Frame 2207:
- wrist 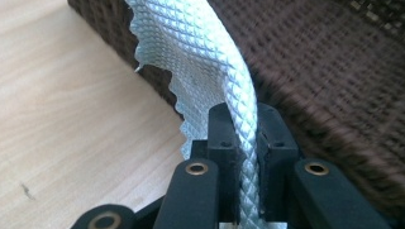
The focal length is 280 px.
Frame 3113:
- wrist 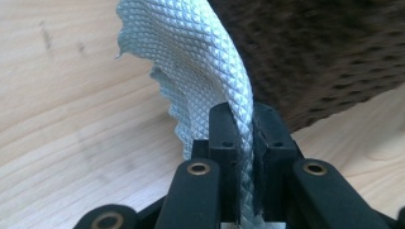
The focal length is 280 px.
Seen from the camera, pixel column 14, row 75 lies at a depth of 19.1 cm.
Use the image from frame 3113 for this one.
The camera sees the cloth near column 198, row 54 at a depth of 10.5 cm.
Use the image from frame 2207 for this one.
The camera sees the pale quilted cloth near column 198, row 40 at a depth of 9.5 cm.
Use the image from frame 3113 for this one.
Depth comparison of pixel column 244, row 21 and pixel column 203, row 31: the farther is pixel column 244, row 21.
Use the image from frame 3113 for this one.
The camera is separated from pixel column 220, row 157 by 7.7 cm.
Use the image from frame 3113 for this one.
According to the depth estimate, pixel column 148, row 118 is 18.6 cm from the camera.
